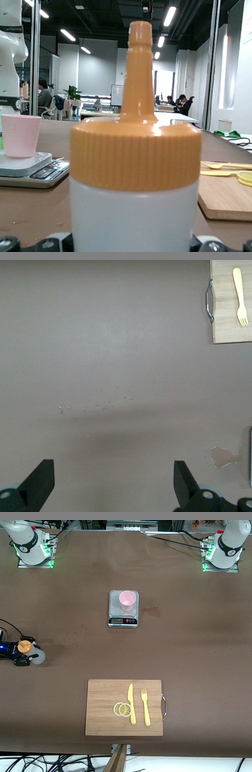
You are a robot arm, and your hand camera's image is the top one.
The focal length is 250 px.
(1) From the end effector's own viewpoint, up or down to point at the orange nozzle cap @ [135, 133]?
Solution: up
